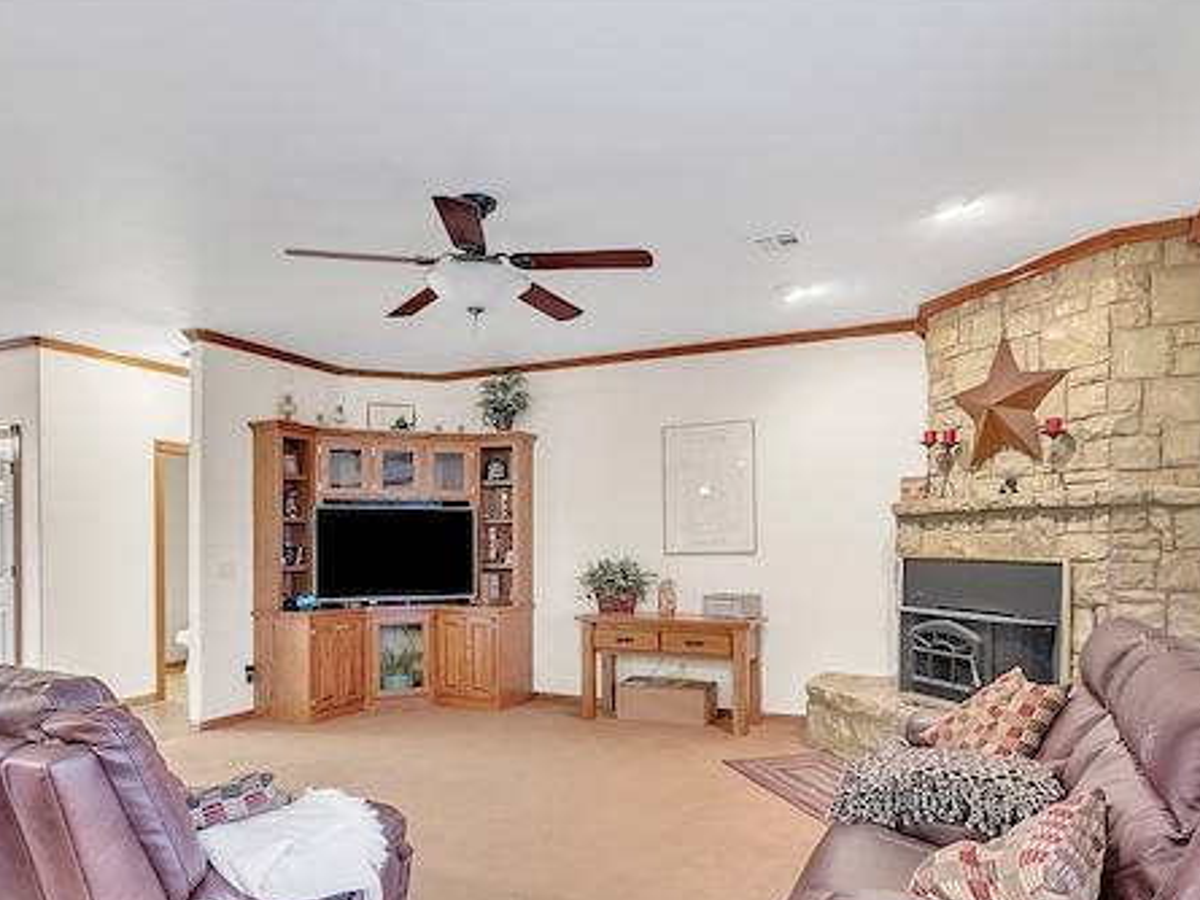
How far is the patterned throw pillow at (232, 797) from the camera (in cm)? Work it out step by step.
Endpoints: (191, 819), (286, 791)
Actual span ≈ 23.0 cm
Span in pixels = √((286 - 191)² + (819 - 791)²) = 99 px
Focal length ≈ 850 px
Distance = focal length · actual span / span in pixels = 850 · 23.0 / 99 = 197.5 cm
